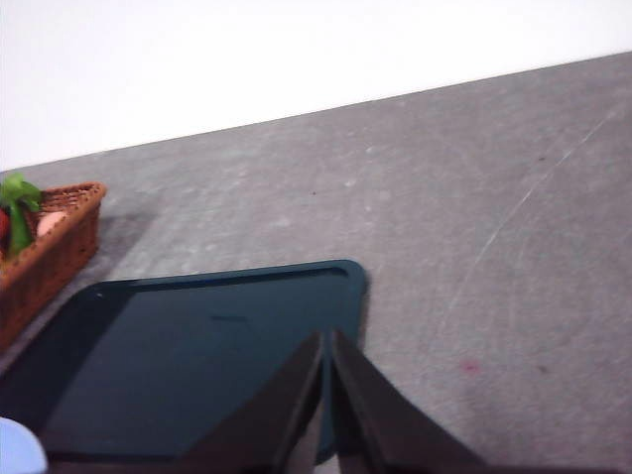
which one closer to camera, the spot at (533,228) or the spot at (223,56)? the spot at (533,228)
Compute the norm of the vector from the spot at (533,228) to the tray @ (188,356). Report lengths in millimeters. 272 mm
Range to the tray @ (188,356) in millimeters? 311 mm
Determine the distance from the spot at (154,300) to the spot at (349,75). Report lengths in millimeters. 477 mm
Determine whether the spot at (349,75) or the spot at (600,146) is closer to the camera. the spot at (600,146)
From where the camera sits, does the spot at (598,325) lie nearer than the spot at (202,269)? yep
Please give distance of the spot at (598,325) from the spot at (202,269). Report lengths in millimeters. 307 mm
